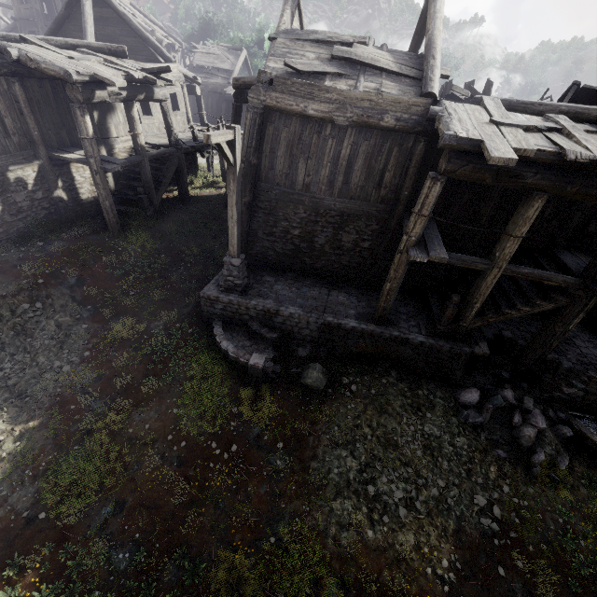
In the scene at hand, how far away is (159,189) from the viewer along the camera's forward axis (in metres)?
13.5

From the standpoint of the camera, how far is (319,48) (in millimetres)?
8859

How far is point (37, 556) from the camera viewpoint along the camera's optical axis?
574 cm

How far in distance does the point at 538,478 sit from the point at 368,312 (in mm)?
6019

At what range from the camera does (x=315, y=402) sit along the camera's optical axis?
852 cm

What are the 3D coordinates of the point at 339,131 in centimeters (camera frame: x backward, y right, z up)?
(-865, 118, 482)

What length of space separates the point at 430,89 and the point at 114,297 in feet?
38.1

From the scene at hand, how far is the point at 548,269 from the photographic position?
8477 millimetres

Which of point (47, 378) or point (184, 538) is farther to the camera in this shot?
point (47, 378)

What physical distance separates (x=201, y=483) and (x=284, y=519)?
206cm

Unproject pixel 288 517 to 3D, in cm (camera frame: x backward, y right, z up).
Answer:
(-663, -22, -486)

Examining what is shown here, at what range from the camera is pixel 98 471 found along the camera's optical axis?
22.5ft

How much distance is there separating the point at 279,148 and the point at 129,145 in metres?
9.19

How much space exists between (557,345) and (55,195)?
17622 mm

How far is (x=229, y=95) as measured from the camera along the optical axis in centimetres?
2589

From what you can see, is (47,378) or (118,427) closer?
(118,427)

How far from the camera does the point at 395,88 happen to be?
816 cm

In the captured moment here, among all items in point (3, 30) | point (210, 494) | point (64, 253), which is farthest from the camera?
point (3, 30)

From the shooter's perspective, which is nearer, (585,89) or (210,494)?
(210,494)

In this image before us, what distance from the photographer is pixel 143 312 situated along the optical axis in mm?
10273

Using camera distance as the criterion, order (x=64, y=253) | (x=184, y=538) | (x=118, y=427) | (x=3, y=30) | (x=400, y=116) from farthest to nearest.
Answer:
(x=3, y=30) → (x=64, y=253) → (x=400, y=116) → (x=118, y=427) → (x=184, y=538)

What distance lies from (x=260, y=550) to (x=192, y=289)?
816 centimetres

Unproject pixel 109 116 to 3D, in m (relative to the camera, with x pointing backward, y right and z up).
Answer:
(-12.84, -8.13, 7.85)
